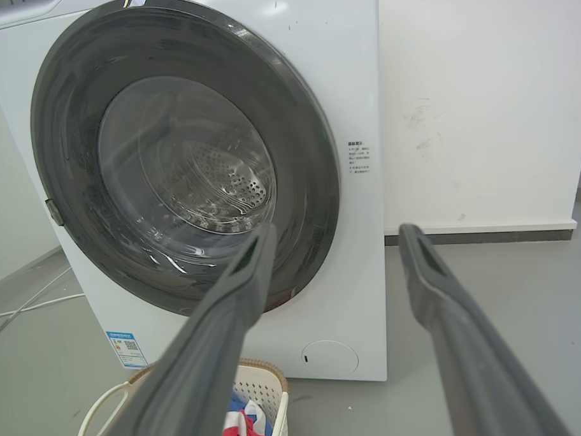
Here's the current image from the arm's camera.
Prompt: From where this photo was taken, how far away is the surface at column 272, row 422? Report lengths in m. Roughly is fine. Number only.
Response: 0.56

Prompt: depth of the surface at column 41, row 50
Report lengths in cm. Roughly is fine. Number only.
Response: 49

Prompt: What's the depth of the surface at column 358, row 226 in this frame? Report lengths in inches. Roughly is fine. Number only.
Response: 19

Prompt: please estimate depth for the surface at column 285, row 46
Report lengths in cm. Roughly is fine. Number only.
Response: 40

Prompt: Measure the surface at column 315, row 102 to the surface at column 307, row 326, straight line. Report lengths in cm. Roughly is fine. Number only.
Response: 41

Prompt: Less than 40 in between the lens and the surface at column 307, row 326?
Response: yes

